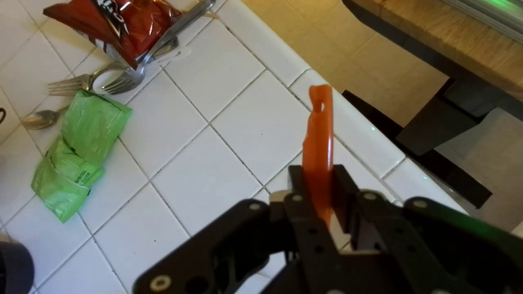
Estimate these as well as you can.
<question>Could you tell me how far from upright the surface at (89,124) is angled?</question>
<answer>73°.</answer>
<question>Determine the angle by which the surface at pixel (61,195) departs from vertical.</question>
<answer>76°.</answer>
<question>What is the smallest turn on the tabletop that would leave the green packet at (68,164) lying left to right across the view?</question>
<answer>36°.</answer>
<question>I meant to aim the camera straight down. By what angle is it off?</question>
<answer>18°.</answer>
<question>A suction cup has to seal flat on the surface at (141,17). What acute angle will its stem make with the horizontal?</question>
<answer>67°.</answer>
